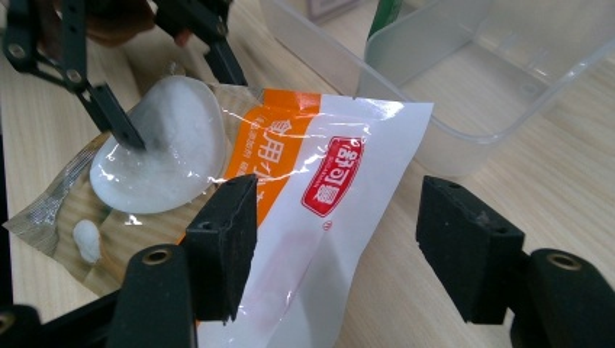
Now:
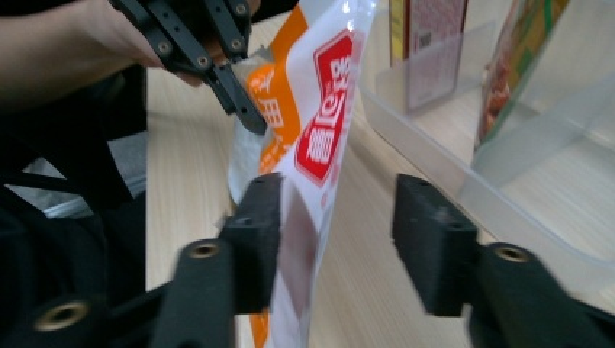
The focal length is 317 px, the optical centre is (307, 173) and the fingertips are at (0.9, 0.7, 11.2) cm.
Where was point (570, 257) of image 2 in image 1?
[446, 137]
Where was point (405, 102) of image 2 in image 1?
[308, 7]
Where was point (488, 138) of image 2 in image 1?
[377, 27]
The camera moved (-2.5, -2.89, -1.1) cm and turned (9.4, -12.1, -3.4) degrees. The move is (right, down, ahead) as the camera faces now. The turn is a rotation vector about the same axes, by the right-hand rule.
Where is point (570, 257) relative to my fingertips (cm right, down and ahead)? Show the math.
In image 1: (446, 137)
Lens distortion: small
Corrected for the turn = (446, 137) rotated by (-9.4, 12.1, 3.4) degrees = (535, 200)
Disparity in y = 200 − 257 = -57 px
Pixels from centre = 200 − 173 = 27 px
Depth = (focal length × move down − pixels from centre × move ahead) / disparity = (317 × (-2.89) − 27 × (-1.1)) / (-57) = (-916.13 − (-29.7)) / (-57) = -886.43 / (-57) = 15.6 cm
Right of the camera ≈ 13.2 cm
Down from the camera ≈ 4.1 cm
From the fingertips = (right, down, depth) − fingertips = (13.2, 4.1, 15.6) − (0.9, 0.7, 11.2) = (12.3, 3.4, 4.4) cm
Between the fingers? no
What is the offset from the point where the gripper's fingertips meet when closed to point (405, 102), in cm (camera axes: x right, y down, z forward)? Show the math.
In image 1: (308, 7)
Lens distortion: small
Corrected for the turn = (308, 7) rotated by (-9.4, 12.1, 3.4) degrees = (382, 68)
Disparity in y = 68 − 102 = -34 px
Pixels from centre = 68 − 173 = -105 px
Depth = (focal length × move down − pixels from centre × move ahead) / disparity = (317 × (-2.89) − (-105) × (-1.1)) / (-34) = (-916.13 − 115.5) / (-34) = -1031.63 / (-34) = 30.3 cm
Right of the camera ≈ 9.5 cm
Down from the camera ≈ -6.9 cm
From the fingertips = (right, down, depth) − fingertips = (9.5, -6.9, 30.3) − (0.9, 0.7, 11.2) = (8.6, -7.6, 19.1) cm
Between the fingers? no
